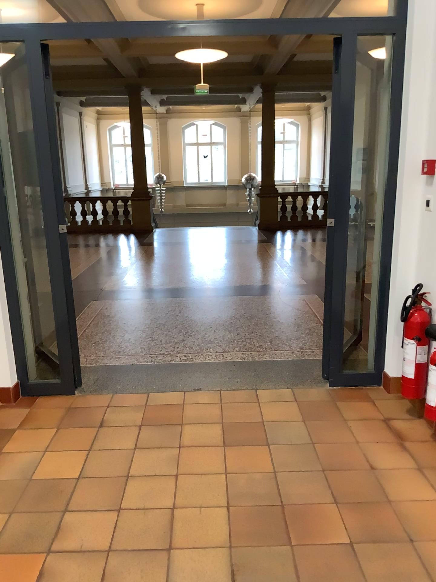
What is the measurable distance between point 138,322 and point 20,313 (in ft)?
5.38

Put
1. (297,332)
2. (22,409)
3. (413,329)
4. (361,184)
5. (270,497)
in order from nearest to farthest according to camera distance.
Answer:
(270,497)
(413,329)
(22,409)
(361,184)
(297,332)

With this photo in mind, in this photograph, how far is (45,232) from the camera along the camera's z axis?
3.13 m

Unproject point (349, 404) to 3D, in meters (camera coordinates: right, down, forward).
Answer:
(0.87, 0.79, 3.16)

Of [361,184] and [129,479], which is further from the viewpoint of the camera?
[361,184]

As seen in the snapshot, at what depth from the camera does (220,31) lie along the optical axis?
295 cm

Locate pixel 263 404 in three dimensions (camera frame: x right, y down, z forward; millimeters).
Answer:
(306, 792, 3191)

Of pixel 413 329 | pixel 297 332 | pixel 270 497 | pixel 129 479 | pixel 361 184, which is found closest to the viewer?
pixel 270 497

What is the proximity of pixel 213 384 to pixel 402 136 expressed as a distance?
2068 millimetres

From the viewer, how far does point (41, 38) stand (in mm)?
2867

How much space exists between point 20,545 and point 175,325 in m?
2.86

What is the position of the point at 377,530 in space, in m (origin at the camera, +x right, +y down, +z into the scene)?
(0.69, 1.06, 2.09)

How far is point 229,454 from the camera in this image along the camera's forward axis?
2637mm

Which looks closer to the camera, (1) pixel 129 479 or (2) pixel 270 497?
(2) pixel 270 497

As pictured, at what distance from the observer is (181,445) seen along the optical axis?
2.74 m

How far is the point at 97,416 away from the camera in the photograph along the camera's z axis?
3.07 metres

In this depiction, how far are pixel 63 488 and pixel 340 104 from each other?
2671 mm

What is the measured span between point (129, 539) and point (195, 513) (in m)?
0.31

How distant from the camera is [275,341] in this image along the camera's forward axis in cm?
434

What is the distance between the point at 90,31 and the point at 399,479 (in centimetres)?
305

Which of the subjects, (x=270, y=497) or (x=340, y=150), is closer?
(x=270, y=497)

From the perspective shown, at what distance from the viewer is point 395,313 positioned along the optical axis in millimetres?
3164

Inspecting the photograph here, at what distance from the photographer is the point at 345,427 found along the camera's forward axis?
2.88 metres
